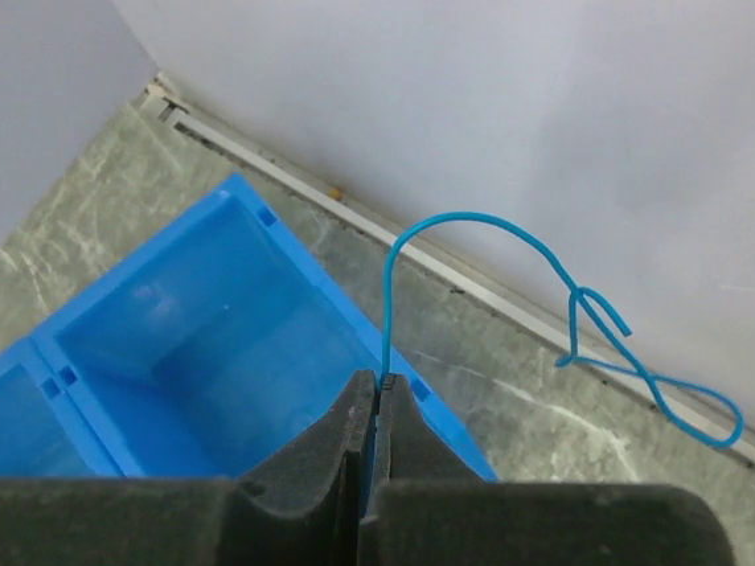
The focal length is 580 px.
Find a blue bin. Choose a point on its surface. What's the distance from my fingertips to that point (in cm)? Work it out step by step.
Where the fingertips would meet: at (379, 387), depth ≈ 14.9 cm
Blue bin: at (206, 349), depth ≈ 43.0 cm
Ahead = object depth - fingertip depth = 43.0 - 14.9 = 28.1 cm
Right of the fingertips ≈ -14.0 cm
Down from the fingertips ≈ 0.8 cm
Straight-line distance = sqrt(ahead^2 + right^2 + down^2) = sqrt(28.1^2 + (-14.0)^2 + 0.8^2) = 31.4 cm
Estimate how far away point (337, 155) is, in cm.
44.0
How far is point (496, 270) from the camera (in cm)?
44.7
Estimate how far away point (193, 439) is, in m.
0.408
